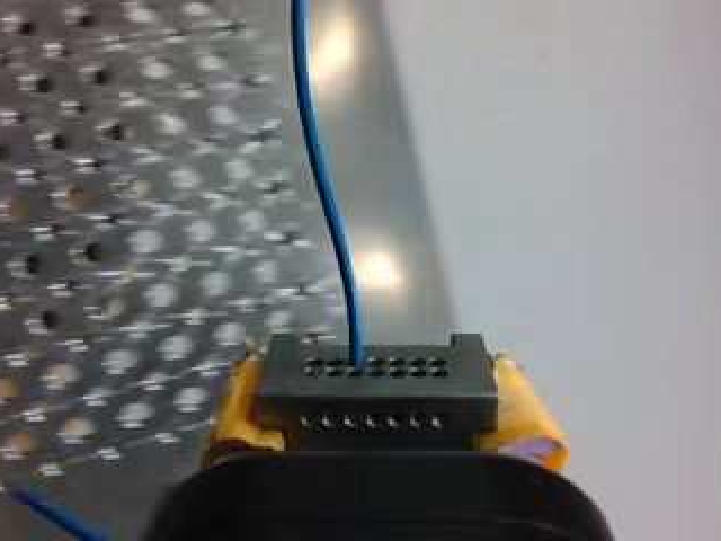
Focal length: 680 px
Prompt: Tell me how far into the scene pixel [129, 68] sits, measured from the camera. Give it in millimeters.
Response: It's about 245 millimeters away.

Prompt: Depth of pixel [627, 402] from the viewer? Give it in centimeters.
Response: 33.7 centimeters from the camera.

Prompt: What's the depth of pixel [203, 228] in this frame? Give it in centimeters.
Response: 25.2 centimeters from the camera.

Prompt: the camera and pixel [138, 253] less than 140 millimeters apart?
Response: no

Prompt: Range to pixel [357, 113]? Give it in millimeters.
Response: Close to 268 millimeters.

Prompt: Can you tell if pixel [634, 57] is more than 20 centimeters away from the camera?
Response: yes

